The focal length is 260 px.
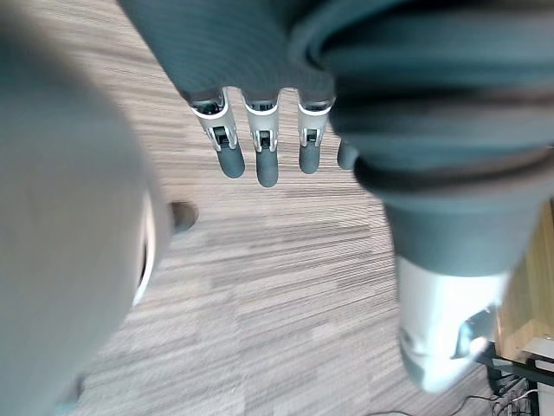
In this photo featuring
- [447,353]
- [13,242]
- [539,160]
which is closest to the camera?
[539,160]

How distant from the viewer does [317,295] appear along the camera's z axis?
0.681 m

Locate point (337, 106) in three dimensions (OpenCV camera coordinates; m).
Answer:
(0.013, -0.027, 0.064)

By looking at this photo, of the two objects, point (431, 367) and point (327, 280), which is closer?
point (431, 367)

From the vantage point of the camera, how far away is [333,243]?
0.719 m

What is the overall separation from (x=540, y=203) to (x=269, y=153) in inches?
4.96

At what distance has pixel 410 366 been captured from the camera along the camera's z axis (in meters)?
0.088

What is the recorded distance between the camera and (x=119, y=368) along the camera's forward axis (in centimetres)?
46.2

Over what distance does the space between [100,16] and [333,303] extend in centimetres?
80.0

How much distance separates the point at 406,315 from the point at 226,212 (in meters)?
0.523

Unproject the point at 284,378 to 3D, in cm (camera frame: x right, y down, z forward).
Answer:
(0.0, 38.2, 61.6)

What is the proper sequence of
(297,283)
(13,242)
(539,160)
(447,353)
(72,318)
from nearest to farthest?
(539,160) < (447,353) < (13,242) < (72,318) < (297,283)

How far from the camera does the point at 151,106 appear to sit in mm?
508

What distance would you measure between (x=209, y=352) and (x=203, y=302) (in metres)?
0.102

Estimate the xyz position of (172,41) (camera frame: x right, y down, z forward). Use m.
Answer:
(-0.028, -0.043, 0.065)

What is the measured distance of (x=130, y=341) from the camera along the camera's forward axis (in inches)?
18.60

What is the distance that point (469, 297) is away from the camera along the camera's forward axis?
64 millimetres

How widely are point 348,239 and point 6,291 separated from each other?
702mm

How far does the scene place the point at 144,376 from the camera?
48.0cm

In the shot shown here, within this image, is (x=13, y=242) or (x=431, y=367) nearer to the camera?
(x=431, y=367)

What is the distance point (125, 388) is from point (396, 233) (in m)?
0.588

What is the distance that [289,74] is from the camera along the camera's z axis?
0.245 ft

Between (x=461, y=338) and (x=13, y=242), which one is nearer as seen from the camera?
(x=461, y=338)
